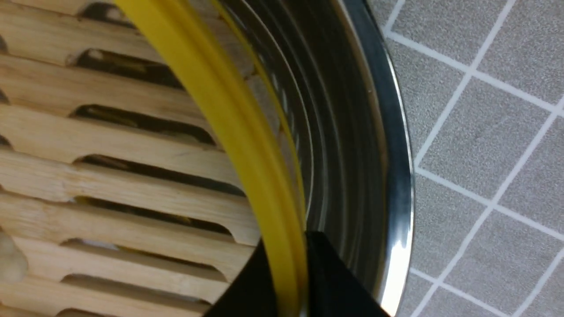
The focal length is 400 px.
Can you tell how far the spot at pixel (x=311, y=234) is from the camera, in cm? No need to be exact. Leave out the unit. 11
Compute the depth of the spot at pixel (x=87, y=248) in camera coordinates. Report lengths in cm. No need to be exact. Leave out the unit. 14
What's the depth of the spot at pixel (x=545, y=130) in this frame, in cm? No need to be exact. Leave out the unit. 16
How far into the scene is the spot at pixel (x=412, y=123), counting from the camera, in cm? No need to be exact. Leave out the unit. 17
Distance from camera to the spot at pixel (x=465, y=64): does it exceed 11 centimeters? yep
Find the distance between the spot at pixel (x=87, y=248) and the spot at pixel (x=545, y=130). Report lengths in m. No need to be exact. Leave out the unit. 0.18
